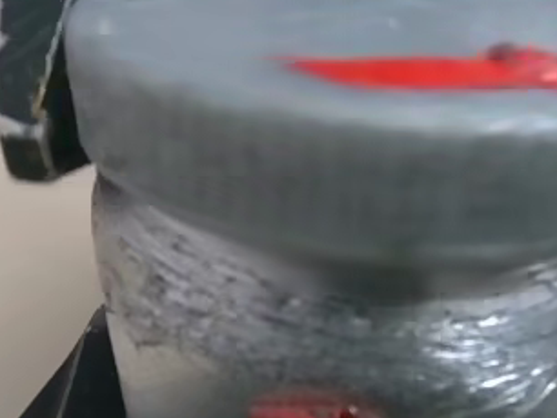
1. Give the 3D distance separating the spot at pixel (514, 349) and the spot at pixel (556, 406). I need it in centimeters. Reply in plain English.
The direct distance between the spot at pixel (514, 349) and the spot at pixel (556, 406) works out to 0.7 centimeters.
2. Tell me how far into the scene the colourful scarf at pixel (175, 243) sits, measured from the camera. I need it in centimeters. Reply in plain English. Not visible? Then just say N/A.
N/A
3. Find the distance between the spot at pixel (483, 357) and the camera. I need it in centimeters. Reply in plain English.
In this image, the depth of the spot at pixel (483, 357) is roughly 5.2 centimeters.
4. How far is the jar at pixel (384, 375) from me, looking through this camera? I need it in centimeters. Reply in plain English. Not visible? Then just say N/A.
The distance from the camera to the jar at pixel (384, 375) comes out to 5.1 centimeters.
